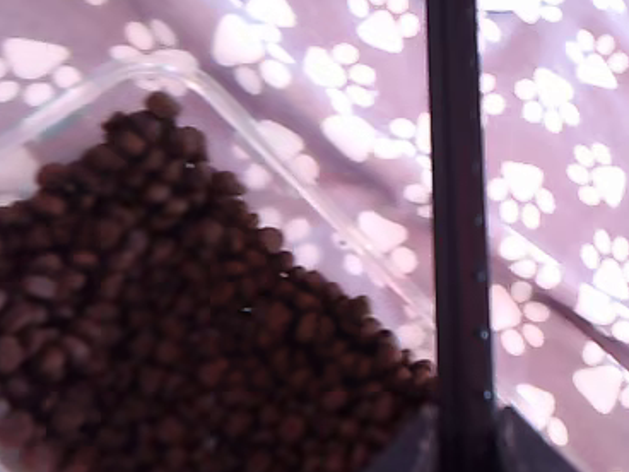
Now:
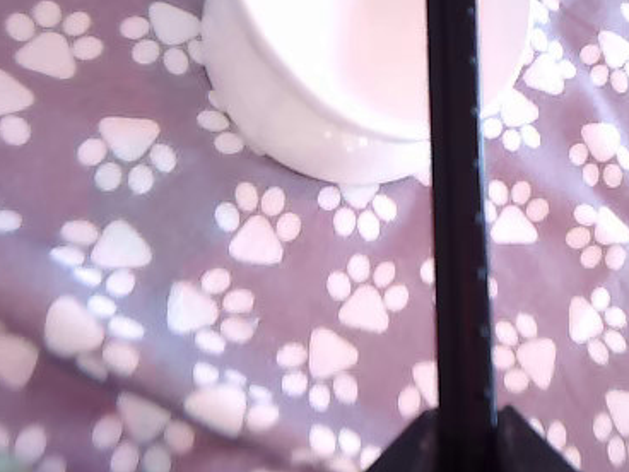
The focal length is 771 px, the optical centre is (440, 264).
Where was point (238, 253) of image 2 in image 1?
[365, 36]
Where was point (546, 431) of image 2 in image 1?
[612, 242]
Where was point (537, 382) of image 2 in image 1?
[608, 201]
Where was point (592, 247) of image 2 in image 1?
out of view
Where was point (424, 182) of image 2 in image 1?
[524, 17]
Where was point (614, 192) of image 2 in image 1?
out of view
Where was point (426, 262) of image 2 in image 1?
[521, 81]
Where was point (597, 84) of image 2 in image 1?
out of view
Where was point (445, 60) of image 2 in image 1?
moved
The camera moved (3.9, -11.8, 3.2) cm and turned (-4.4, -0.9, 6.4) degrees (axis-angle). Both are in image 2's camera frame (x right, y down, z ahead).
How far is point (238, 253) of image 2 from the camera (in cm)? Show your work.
Same point in image 1: (365, 36)
Lens distortion: small
Corrected for the turn = (365, 36) rotated by (4.4, 0.9, -6.4) degrees = (347, -20)
Disparity in y = -20 − 253 = -273 px
Pixels from centre = -20 − 264 = -284 px
Depth = (focal length × move down − pixels from centre × move ahead) ÷ disparity = (771 × (-11.8) − (-284) × 3.2) ÷ (-273) = (-9097.8 − (-908.8)) ÷ (-273) = -8189 ÷ (-273) = 30.0 cm
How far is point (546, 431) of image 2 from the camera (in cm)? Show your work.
Same point in image 1: (612, 242)
Lens distortion: small
Corrected for the turn = (612, 242) rotated by (4.4, 0.9, -6.4) degrees = (619, 162)
Disparity in y = 162 − 431 = -269 px
Pixels from centre = 162 − 264 = -102 px
Depth = (focal length × move down − pixels from centre × move ahead) ÷ disparity = (771 × (-11.8) − (-102) × 3.2) ÷ (-269) = (-9097.8 − (-326.4)) ÷ (-269) = -8771.4 ÷ (-269) = 32.6 cm
